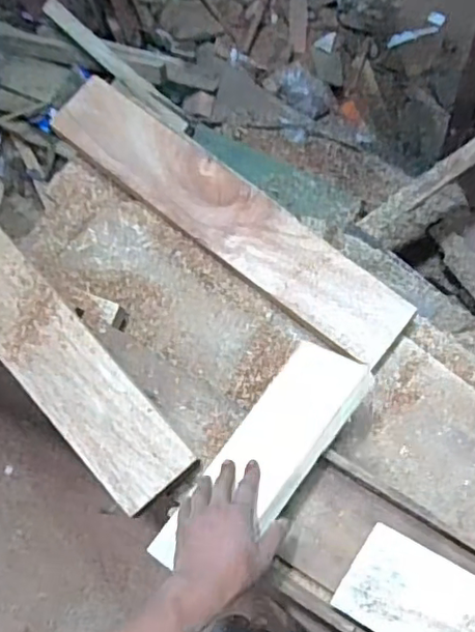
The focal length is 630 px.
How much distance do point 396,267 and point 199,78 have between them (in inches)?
32.18

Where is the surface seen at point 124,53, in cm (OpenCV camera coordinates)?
(-24.2, -57.2, 159.7)

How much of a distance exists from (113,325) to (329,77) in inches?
49.79

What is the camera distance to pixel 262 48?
185.9 centimetres

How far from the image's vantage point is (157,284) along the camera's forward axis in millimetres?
941

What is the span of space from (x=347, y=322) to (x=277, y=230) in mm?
171

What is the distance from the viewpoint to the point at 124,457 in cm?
75.7

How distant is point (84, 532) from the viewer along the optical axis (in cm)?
141.9

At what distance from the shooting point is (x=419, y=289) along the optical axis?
1.075 metres

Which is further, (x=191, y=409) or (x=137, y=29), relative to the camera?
(x=137, y=29)

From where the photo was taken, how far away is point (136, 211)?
0.986 meters

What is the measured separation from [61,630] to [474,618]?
3.526 feet

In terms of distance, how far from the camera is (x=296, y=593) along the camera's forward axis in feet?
2.217

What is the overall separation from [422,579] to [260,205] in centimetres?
55.2

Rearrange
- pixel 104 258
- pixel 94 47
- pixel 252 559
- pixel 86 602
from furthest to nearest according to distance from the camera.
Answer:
pixel 94 47 → pixel 86 602 → pixel 104 258 → pixel 252 559

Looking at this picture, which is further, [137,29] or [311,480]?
[137,29]

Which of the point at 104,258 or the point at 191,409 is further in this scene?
the point at 104,258

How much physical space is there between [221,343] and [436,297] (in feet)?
1.386

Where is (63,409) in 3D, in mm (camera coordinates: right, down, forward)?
(-212, 122, 795)

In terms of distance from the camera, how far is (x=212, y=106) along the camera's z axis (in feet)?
5.453

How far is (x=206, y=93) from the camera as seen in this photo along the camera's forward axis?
1.677 meters

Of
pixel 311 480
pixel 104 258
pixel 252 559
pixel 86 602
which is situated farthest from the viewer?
pixel 86 602

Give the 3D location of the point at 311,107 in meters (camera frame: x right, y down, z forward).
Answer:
(0.189, -0.487, 1.630)
